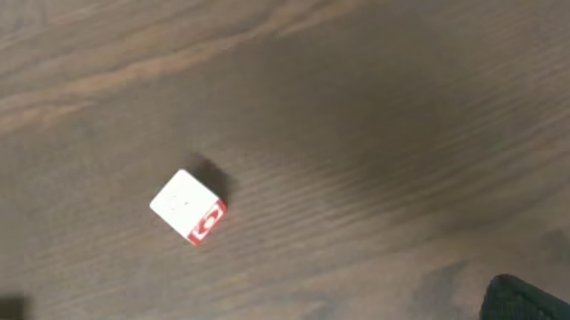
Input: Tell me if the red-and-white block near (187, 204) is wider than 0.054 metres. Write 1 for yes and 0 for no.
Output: 0
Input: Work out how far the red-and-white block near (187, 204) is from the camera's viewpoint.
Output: 0.300 metres.
